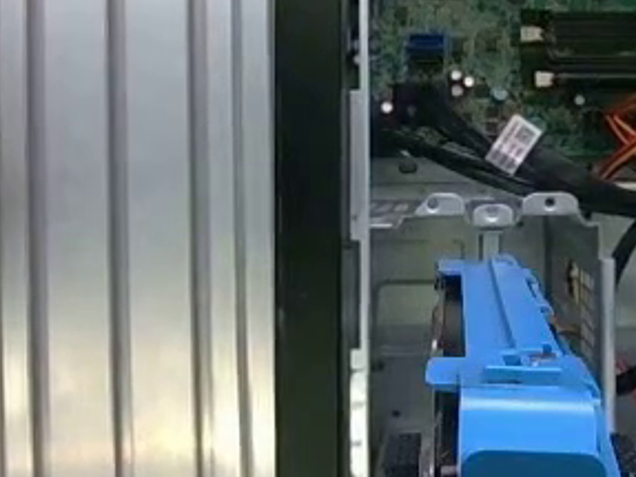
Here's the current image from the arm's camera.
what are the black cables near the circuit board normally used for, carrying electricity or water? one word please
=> electricity
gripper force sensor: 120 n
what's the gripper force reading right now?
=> 120 n
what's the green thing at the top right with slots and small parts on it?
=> a circuit board
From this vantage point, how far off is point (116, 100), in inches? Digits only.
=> 17.5
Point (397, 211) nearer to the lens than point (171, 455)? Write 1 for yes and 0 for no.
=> 1
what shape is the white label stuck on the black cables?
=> it's a small rectangle.
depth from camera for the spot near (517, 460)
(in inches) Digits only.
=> 4.3
